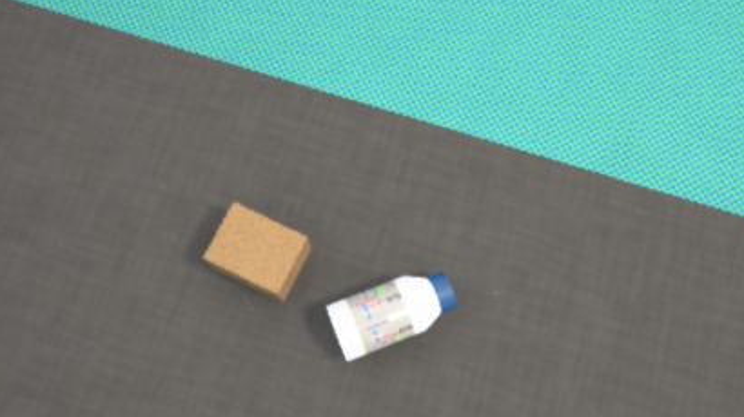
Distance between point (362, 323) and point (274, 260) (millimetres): 81 mm
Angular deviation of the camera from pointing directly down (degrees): 15°
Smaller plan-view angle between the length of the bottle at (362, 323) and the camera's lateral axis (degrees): 22°
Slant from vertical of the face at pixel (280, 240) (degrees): 90°
